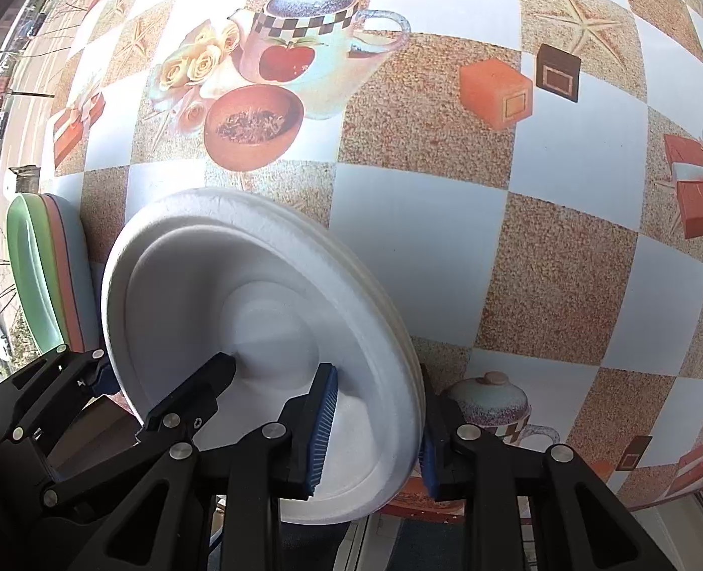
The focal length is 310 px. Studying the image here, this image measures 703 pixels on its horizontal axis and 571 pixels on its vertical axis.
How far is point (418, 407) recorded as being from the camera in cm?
7.6

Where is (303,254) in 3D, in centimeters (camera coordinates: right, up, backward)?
(-1.1, 0.7, -7.1)

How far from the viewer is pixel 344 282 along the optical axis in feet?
0.231

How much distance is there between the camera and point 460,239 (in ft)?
0.399

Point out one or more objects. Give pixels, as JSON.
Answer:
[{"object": "table", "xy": [571, 252]}]

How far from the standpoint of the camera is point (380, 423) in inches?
3.83

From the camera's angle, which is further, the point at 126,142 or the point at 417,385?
the point at 126,142

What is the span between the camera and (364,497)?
0.097 meters

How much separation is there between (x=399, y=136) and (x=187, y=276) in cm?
10.5

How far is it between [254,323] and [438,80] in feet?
0.431

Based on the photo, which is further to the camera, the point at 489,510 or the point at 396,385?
the point at 396,385

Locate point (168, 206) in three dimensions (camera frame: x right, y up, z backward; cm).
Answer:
(-5.3, 2.3, -7.7)

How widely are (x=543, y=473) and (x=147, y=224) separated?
0.422 ft

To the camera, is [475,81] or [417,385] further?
[475,81]

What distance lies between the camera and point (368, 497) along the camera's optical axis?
0.314 ft

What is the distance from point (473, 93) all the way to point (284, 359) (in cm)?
14.1

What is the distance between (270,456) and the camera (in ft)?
0.209

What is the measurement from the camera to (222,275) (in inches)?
4.69
